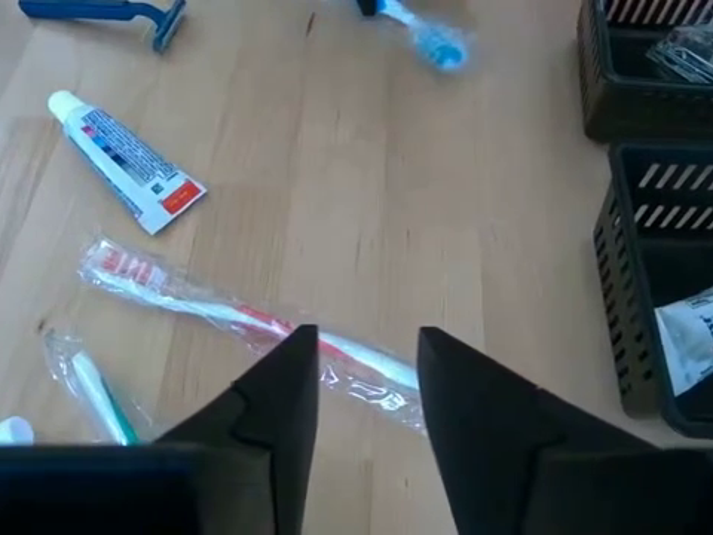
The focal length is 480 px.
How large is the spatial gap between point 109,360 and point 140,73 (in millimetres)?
179

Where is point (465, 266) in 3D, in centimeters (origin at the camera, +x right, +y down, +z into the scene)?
(5.1, 0.0, 23.0)

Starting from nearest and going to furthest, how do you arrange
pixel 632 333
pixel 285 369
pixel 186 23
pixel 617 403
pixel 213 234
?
pixel 285 369 → pixel 632 333 → pixel 617 403 → pixel 213 234 → pixel 186 23

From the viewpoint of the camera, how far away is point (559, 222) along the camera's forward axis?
0.789 feet

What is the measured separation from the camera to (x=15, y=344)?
0.21 m

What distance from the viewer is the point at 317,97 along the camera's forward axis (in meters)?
0.28

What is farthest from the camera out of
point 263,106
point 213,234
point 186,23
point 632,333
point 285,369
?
point 186,23

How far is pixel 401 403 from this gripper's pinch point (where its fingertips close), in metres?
0.10

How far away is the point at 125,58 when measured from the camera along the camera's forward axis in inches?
11.47

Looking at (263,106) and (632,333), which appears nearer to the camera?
(632,333)

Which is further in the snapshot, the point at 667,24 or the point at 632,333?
the point at 667,24

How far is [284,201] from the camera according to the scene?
0.807 feet

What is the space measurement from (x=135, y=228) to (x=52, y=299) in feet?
0.17

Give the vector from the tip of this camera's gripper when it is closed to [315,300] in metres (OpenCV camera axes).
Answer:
(-0.023, -0.003, 0.113)

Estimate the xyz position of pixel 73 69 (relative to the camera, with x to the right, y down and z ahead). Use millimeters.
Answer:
(-177, -124, 288)

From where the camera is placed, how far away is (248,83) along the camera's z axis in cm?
28.1

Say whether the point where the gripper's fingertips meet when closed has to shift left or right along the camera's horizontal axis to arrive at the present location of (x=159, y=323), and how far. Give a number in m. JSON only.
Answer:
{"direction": "left", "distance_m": 0.095}

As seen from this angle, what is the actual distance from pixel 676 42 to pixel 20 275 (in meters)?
0.37

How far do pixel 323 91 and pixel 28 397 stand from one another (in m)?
0.22

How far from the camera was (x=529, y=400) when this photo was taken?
2.84 inches

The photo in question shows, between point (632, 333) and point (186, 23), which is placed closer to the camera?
point (632, 333)

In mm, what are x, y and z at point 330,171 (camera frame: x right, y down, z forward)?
(-14, -51, 254)

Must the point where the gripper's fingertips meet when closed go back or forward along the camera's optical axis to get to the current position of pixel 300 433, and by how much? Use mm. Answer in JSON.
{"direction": "back", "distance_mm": 34}

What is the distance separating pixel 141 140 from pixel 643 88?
0.25 meters

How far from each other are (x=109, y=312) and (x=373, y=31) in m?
0.23

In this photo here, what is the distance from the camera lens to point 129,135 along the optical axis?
248 millimetres

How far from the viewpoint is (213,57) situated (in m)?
0.29
